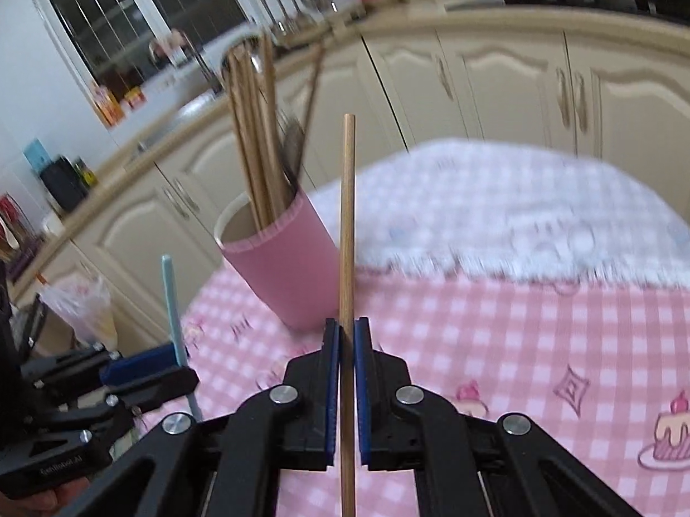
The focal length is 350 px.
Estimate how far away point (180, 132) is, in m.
0.99
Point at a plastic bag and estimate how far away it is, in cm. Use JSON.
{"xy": [79, 297], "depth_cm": 91.8}
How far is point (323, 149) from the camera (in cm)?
126.0
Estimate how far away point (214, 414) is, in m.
0.27
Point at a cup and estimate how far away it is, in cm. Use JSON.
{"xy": [289, 262], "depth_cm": 25.2}
